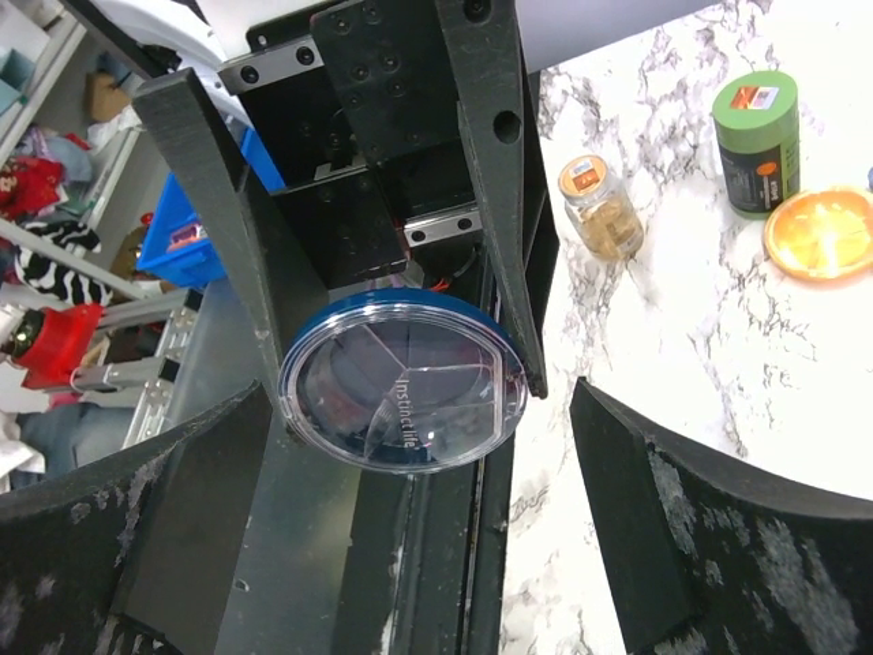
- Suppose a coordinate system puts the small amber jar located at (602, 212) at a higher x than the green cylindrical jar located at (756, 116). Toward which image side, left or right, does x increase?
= left
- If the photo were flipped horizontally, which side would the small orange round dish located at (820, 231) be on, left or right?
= left
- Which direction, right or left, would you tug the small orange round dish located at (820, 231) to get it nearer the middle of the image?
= left
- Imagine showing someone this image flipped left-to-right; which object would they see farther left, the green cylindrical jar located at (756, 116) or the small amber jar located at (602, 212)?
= the green cylindrical jar
